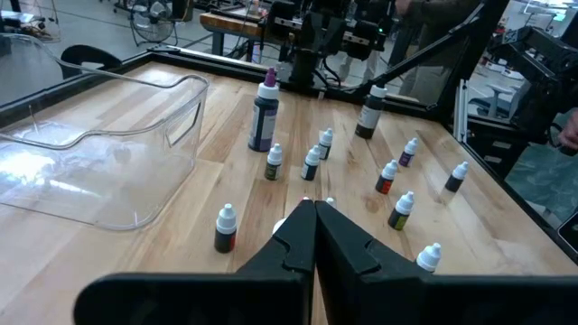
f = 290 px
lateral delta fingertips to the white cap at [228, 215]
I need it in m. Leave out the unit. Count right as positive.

-0.065

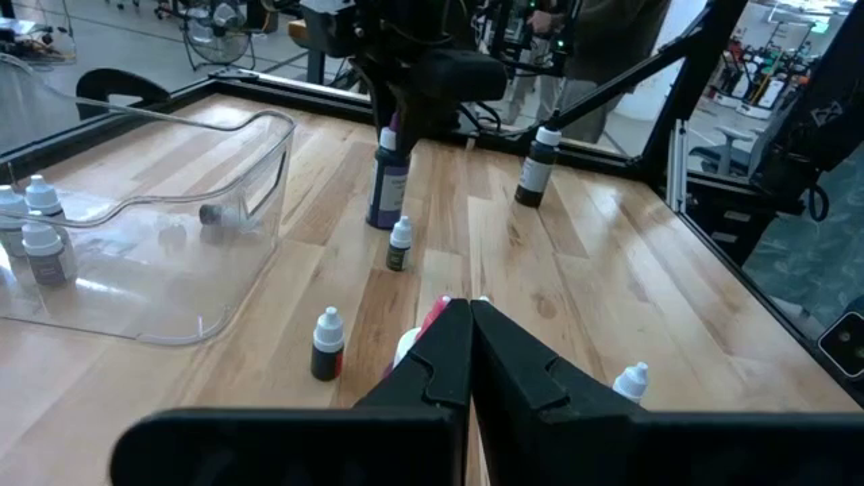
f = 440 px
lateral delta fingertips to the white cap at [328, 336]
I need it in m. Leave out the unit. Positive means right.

-0.072

